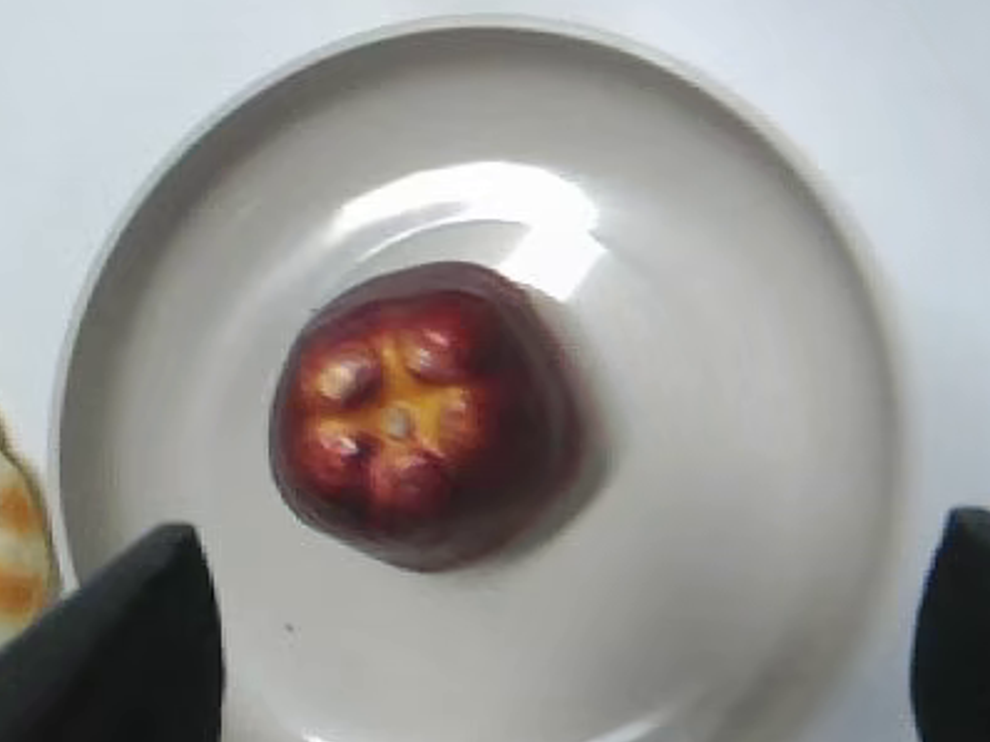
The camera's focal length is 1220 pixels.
Can you see if the apple is left of the fingertips?
yes
Give the sideways, vertical and forward/back distances from the fingertips to the plate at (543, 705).
0.5 cm to the left, 13.1 cm down and 14.3 cm forward
Along the direction of approach, how far does the apple lie ahead of the tips?
roughly 14.5 cm
